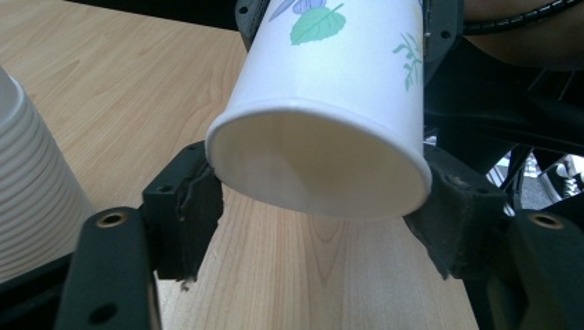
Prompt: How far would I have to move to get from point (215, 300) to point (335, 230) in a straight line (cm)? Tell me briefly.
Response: The distance of point (215, 300) from point (335, 230) is about 9.7 cm.

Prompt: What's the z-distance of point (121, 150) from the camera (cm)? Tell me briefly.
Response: The depth at point (121, 150) is 25.0 cm.

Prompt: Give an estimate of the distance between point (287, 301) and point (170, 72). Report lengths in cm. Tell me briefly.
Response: Between point (287, 301) and point (170, 72), the distance is 29.0 cm.

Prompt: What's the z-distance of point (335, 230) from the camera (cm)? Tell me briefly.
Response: The picture puts point (335, 230) at a depth of 22.5 cm.

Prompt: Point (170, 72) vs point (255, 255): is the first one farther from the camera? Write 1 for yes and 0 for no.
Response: 1

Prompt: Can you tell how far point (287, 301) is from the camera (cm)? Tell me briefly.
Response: Point (287, 301) has a depth from the camera of 18.2 cm.

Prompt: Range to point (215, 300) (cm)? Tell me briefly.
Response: Point (215, 300) is at a depth of 17.6 cm.

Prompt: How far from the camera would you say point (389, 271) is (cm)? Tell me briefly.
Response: In camera coordinates, point (389, 271) has a depth of 20.7 cm.

